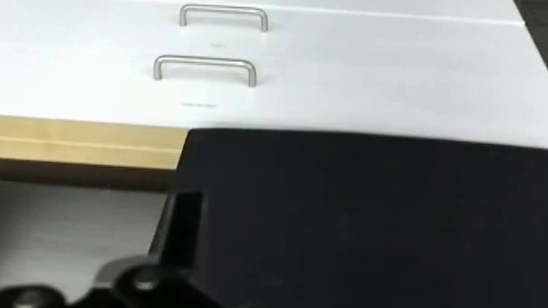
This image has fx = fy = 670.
distance camera the white fronts near <391, 97>
Reply in plain English. Answer: In this image, the depth of the white fronts near <391, 97> is roughly 0.714 m.
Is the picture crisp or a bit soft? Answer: It is a bit soft, with fine details looking slightly blurred.
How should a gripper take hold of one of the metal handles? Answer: Close the fingers around the middle of the bar, with one finger in the gap behind it, and pull straight out gently.
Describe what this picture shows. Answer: A close view of white fronts with two silver bar handles, a pale wood-coloured edge beside a grey surface at the left, and a large black shape filling much of the lower right.
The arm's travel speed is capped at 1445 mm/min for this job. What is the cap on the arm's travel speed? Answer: The arm's travel speed is capped at 1445 mm/min.
What distance separates pixel <5, 35> from the camera? Reply in plain English. Answer: Relative to the camera, pixel <5, 35> sits at a depth of 0.796 m.
Is the gap between the camera and pixel <291, 258> smaller than 0.3 m? Answer: nope
